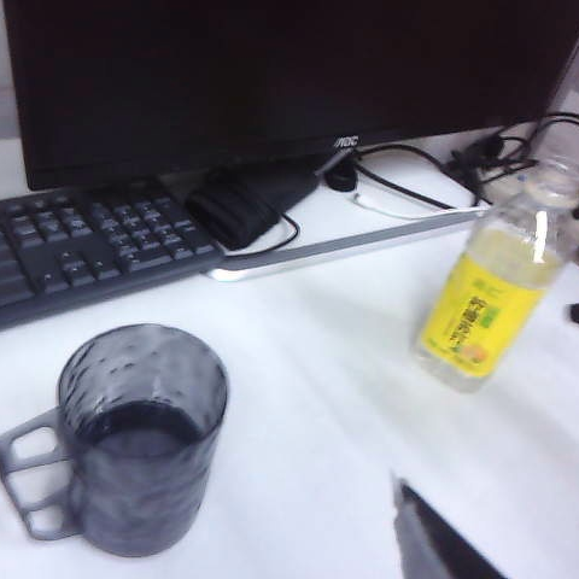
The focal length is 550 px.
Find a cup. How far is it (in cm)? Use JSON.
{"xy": [135, 421], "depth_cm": 31.5}
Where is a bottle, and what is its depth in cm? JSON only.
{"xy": [521, 244], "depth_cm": 32.6}
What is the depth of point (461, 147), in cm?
74.7
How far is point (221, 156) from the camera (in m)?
0.431
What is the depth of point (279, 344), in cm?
41.3
